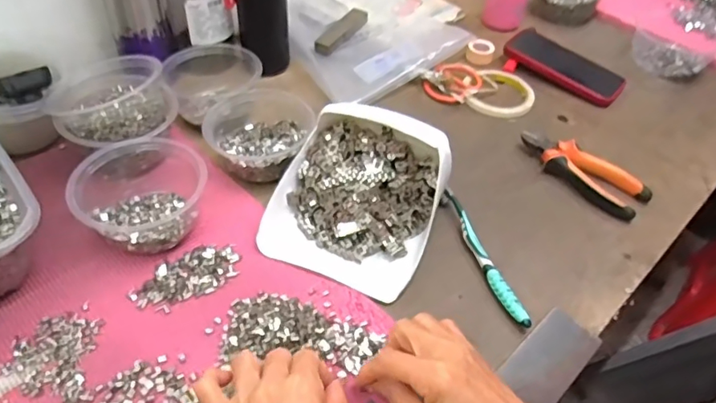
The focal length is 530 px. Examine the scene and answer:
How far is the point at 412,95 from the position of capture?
71.7cm

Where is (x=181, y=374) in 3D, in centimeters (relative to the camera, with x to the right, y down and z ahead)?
(-13.8, 13.5, 41.4)

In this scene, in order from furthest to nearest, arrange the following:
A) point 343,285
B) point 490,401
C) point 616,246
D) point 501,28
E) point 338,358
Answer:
point 501,28
point 616,246
point 343,285
point 338,358
point 490,401

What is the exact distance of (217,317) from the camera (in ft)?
1.477

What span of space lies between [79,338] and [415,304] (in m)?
0.284

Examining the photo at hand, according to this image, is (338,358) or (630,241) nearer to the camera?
(338,358)

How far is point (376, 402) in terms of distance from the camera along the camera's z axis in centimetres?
40.8

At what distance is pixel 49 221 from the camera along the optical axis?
50.4cm

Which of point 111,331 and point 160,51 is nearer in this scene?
point 111,331

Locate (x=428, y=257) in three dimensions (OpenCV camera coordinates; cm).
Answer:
(6.8, 5.4, 51.8)

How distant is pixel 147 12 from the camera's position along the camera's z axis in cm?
61.7

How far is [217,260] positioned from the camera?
0.488 m

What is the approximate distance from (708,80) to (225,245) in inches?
28.19

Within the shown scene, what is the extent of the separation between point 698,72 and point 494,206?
1.438ft

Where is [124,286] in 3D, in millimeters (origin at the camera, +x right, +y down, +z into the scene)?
(-205, 74, 466)

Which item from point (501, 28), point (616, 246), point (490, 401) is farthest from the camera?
point (501, 28)

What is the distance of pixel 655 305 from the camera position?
1305 millimetres

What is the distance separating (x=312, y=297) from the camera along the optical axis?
471mm

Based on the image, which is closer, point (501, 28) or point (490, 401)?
point (490, 401)

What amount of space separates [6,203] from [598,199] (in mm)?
578

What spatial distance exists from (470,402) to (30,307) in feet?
1.198

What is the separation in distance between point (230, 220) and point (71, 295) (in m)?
0.152

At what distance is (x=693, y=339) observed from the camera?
0.737 meters
